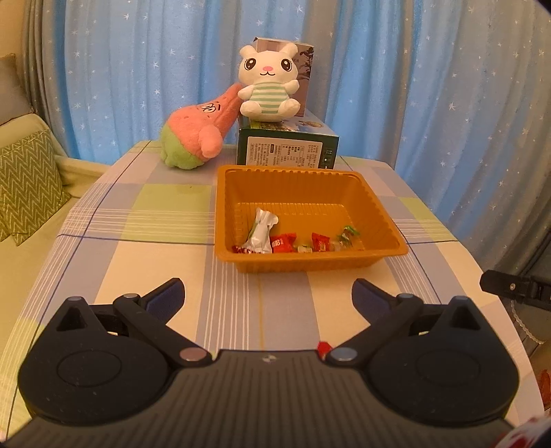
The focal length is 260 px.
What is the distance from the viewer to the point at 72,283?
0.919 feet

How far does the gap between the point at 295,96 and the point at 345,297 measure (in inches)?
18.16

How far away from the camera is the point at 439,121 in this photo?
698 millimetres

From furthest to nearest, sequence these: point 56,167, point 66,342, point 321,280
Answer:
point 56,167 > point 321,280 > point 66,342

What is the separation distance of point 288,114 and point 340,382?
0.489 meters

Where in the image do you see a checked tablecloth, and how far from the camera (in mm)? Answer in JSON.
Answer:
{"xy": [165, 255], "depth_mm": 358}

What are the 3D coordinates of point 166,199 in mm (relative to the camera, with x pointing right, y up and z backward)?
(-195, 35, -465)

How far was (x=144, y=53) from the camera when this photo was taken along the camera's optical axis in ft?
2.367

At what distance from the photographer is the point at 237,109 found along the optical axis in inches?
22.53

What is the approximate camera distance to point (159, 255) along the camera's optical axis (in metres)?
0.356

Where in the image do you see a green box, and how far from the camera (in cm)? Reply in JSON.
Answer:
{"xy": [288, 148], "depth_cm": 49.8}

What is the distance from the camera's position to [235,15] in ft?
2.036

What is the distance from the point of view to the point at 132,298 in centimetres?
9.1

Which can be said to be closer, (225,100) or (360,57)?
(225,100)

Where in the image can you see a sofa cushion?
(24, 183)

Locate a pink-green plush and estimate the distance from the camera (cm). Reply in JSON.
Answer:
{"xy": [195, 138], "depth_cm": 51.3}

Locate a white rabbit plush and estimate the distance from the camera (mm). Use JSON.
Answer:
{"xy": [269, 83], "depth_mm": 457}

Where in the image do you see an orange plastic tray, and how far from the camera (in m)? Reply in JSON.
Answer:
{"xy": [310, 183], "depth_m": 0.471}

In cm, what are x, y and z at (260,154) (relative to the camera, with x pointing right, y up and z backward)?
(-1.6, 12.6, -49.7)

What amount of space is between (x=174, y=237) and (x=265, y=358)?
364 mm

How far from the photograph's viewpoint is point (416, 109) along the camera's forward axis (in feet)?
2.278

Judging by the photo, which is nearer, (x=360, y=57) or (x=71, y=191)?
(x=360, y=57)

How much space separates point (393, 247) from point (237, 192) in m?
0.282
